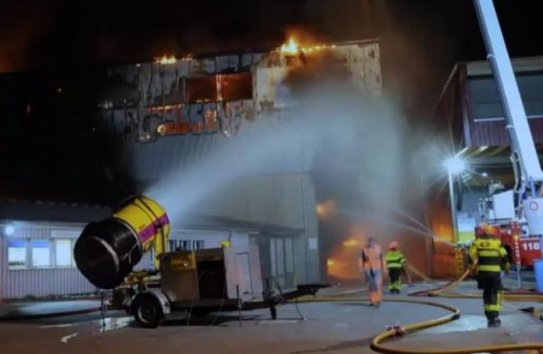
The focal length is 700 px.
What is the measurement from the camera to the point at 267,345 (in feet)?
33.0

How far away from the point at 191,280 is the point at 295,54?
2236 centimetres

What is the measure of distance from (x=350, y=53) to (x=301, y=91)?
289 centimetres

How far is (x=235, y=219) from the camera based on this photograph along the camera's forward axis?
3216 centimetres

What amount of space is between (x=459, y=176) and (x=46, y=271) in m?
18.1

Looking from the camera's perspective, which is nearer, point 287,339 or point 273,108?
point 287,339

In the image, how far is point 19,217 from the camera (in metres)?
19.8

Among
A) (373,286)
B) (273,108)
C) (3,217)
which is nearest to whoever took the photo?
(373,286)

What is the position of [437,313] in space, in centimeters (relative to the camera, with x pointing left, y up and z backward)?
(-308, -255, -1363)

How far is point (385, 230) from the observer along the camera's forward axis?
33624 millimetres

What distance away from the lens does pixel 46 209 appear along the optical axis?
22.2 meters

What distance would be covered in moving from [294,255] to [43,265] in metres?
13.8

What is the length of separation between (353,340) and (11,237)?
12.8 m

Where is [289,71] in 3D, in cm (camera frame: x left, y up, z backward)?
(-86, 507, -3342)

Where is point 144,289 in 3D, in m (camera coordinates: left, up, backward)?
(2.41, -2.13, -13.10)

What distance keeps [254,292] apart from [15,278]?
9.99 meters

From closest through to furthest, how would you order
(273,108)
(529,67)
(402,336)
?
(402,336), (529,67), (273,108)

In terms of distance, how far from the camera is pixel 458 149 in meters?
28.9

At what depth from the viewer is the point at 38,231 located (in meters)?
20.6

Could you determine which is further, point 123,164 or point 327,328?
point 123,164

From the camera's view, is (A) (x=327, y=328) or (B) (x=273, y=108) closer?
(A) (x=327, y=328)

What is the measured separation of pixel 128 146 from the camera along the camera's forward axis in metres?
34.1

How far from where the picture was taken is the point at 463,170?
1199 inches
